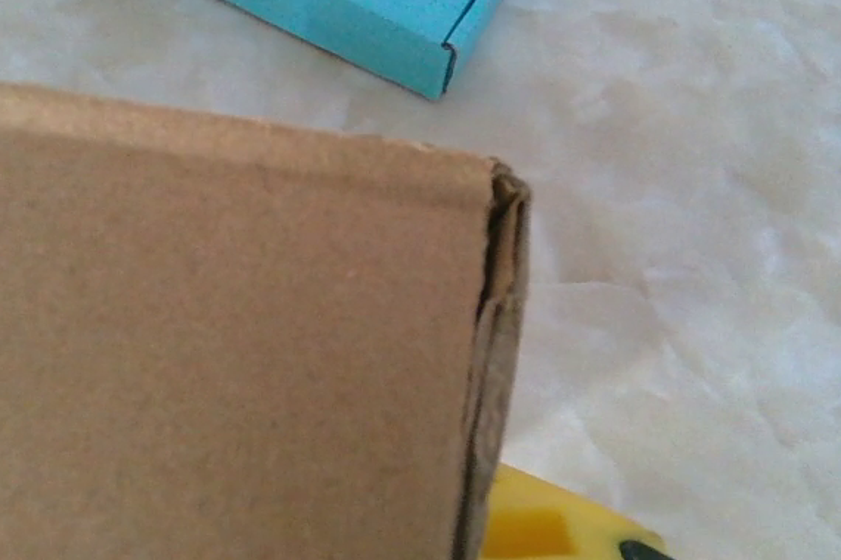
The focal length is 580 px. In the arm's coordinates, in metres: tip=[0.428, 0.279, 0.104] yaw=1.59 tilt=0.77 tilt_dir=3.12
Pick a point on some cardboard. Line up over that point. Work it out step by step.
Cardboard: at (222, 338)
Where the gripper would land: (390, 467)
Gap right in the picture ≈ -0.018 m
Gap up in the picture ≈ 0.013 m
Picture right, in the arm's axes = (cos(yaw), sin(yaw)) = (cos(1.59), sin(1.59)) = (-0.019, 1.000)
Picture up, in the arm's axes = (-sin(yaw), cos(yaw)) = (-1.000, -0.019)
Move = gap right × picture right + gap up × picture up = -0.018 × (-0.019, 1.000) + 0.013 × (-1.000, -0.019) = (-0.013, -0.018) m
Target = tip + move = (0.428, 0.279) + (-0.013, -0.018) = (0.415, 0.261) m
Length of the move = √((-0.013)² + (-0.018)²) = 0.022 m
Already lined up (within 0.02 m)? 0.022 ≥ 0.02, so no
